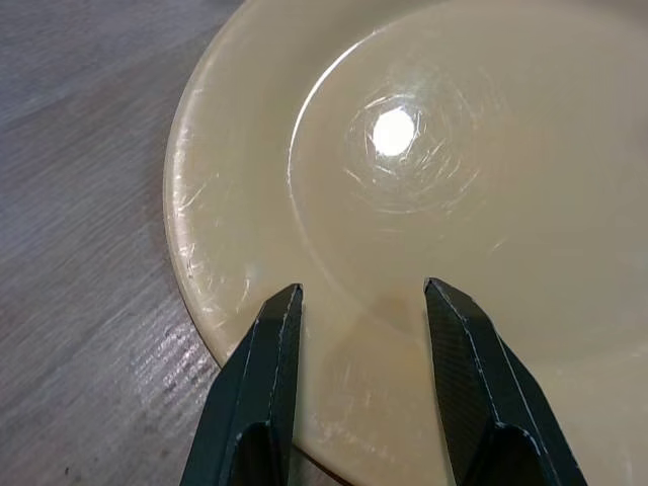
Input: 0.06 m — is the spot at pixel (68,365) closer than that to the camera?
Output: No
Input: How far is the plate seen at (425,152) to the spot at pixel (68,365)?
Output: Around 0.119 m
Input: What's the distance from my viewpoint to the spot at pixel (340,237)?
Output: Around 0.120 m
Input: camera to the plate seen at (425,152) distance pls
Output: Around 0.130 m
Input: Depth estimate for the spot at pixel (292,462), please.
Output: Around 0.093 m
Input: How much farther away does the spot at pixel (140,133) sit than the spot at pixel (404,245)?
Output: Around 0.032 m
Input: Please verify whether the lens is less than 0.3 m from the spot at pixel (20,397).
Output: Yes
